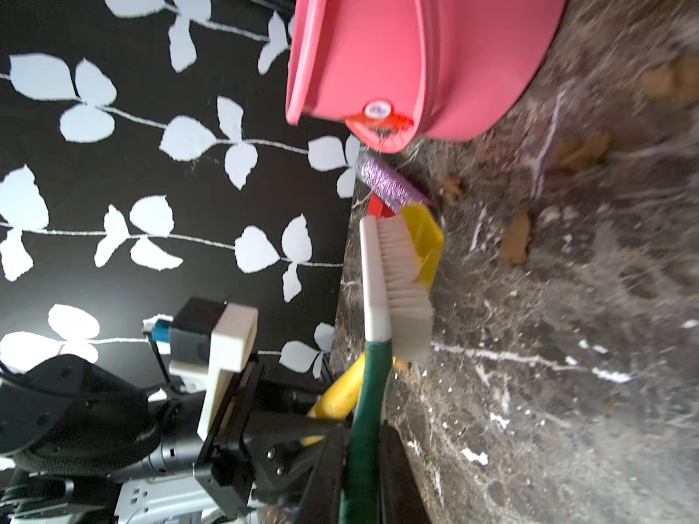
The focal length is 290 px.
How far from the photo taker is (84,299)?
23.70 inches

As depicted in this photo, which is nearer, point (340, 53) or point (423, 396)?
point (340, 53)

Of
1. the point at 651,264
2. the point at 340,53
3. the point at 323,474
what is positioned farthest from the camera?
the point at 340,53

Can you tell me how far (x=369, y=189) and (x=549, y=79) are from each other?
371mm

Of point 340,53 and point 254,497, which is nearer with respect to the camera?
point 340,53

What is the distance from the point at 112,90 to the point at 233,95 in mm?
216

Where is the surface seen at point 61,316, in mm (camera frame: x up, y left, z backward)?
(-101, 563, -594)

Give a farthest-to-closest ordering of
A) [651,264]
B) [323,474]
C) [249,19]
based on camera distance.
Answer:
[249,19] > [651,264] > [323,474]

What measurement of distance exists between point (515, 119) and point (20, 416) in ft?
1.306

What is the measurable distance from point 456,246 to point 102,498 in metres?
0.375

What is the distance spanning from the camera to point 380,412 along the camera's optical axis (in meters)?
0.092

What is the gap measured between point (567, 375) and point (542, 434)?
0.044 m

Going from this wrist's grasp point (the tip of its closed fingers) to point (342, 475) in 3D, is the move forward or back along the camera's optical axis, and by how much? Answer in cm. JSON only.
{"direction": "back", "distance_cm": 2.3}

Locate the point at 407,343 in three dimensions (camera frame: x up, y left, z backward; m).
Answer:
(-0.030, -0.023, -0.115)

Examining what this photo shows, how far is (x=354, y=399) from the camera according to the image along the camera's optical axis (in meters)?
0.213

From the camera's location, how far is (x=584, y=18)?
19.8 cm

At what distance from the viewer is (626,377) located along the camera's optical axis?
15.2cm

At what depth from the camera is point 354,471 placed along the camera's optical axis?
0.254 ft

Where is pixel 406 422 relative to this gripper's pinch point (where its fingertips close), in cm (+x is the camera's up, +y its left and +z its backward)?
(-13.2, -6.7, -26.1)

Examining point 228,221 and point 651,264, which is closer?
point 651,264

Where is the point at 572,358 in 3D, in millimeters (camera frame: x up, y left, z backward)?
(-57, -142, -180)

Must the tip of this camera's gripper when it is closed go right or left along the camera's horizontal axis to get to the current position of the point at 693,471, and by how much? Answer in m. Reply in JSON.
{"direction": "right", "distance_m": 0.152}

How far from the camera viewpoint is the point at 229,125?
2.121 feet

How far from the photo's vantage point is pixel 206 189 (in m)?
0.645

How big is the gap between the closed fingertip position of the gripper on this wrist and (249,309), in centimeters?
13.5

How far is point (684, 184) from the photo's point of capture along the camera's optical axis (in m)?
0.139

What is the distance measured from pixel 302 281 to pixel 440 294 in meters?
0.454
